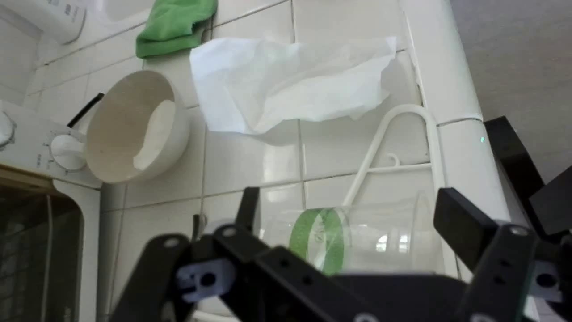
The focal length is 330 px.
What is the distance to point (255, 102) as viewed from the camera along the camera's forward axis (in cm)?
33.0

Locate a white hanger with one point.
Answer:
(373, 147)

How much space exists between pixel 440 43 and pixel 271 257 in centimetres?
28.2

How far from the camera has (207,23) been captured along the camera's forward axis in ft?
1.40

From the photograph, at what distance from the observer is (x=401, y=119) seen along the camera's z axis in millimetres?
288

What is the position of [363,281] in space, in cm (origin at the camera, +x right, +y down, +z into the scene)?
(2.1, 3.4, 9.2)

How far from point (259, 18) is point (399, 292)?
0.38m

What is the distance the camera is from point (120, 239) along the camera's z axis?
370 millimetres

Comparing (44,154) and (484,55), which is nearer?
(44,154)

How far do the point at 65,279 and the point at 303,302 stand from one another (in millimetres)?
333

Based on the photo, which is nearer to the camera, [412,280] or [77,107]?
[412,280]

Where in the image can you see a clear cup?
(380,242)

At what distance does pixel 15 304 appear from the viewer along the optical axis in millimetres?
328

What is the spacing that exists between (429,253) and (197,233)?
0.701 ft

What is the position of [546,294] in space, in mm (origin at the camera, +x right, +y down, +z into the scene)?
(90, 46, 114)

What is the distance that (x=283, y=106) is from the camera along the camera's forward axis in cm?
31.4

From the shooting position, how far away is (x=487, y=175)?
0.25 m

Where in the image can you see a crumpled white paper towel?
(286,90)

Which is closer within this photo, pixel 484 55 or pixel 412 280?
pixel 412 280

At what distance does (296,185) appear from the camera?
30.8 centimetres
